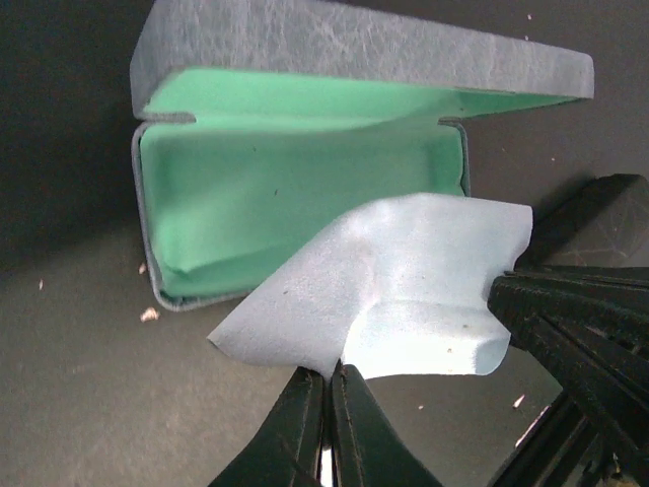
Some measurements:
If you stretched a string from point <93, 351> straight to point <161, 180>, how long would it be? 6.7 cm.
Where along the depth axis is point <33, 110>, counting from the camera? 12.8 cm.
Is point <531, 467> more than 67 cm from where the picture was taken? No.
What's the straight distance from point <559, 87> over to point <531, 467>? 28.4 cm.
